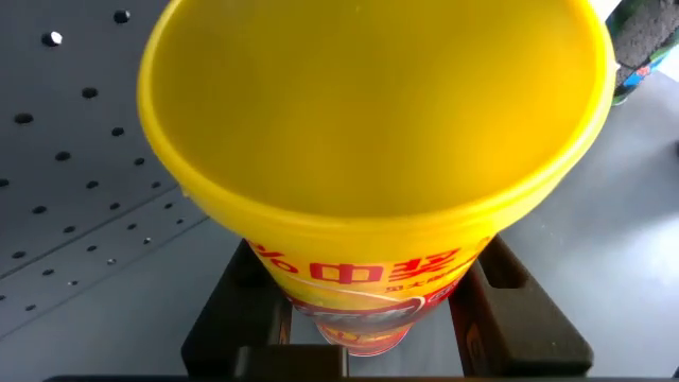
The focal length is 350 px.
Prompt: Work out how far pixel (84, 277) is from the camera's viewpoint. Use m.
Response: 0.229m

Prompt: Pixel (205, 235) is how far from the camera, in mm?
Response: 257mm

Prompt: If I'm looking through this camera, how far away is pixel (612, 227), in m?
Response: 0.278m

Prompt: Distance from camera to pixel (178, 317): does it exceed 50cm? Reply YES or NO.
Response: NO

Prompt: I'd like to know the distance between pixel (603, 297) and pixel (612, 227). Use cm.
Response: 6.6cm

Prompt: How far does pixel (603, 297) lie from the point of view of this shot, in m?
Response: 0.246m

